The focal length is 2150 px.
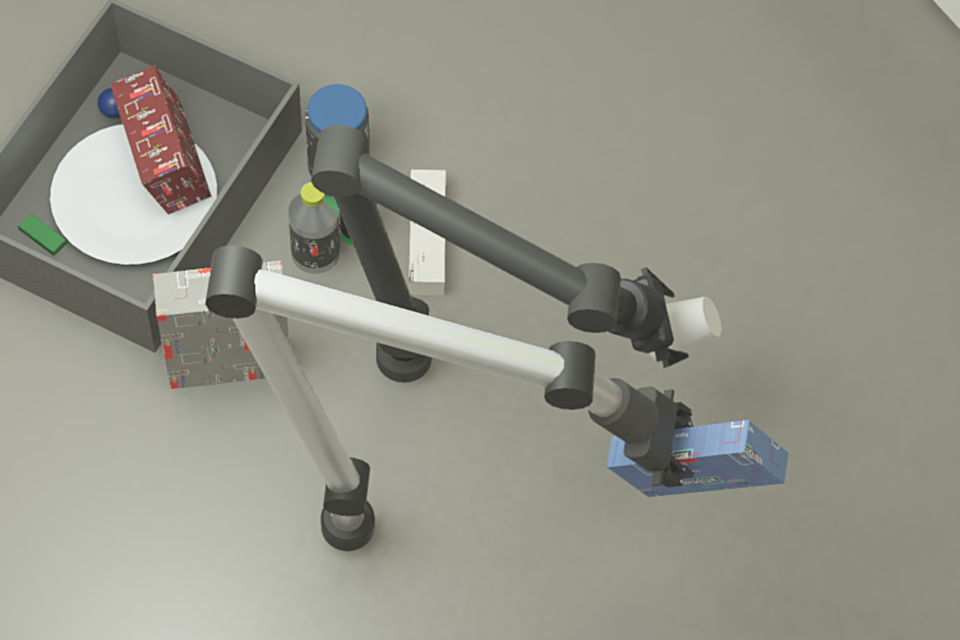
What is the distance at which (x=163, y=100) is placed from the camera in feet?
9.472

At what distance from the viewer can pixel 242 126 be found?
3033 mm

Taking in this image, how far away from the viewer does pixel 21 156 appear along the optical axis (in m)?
2.925

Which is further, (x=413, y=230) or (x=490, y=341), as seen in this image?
(x=413, y=230)

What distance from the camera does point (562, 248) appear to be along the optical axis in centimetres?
296.5

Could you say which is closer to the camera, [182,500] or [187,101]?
[182,500]

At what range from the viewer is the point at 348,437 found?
2.815 metres

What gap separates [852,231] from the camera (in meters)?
2.999

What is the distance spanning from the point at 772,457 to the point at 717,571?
35.3 centimetres

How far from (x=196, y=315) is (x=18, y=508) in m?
0.351

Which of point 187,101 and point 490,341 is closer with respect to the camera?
point 490,341

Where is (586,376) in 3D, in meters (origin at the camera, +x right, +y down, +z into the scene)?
(0.114, 0.060, 2.297)

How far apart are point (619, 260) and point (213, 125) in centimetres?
60.4

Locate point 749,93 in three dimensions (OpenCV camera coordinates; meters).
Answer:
(0.389, -0.327, 3.101)

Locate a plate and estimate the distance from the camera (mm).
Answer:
(118, 203), 2960 mm

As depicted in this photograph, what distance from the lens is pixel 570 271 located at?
247.0 centimetres

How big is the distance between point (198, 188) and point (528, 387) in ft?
1.710

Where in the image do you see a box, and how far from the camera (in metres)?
(160, 140), 2.865 metres

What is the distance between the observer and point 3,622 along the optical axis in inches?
105.32
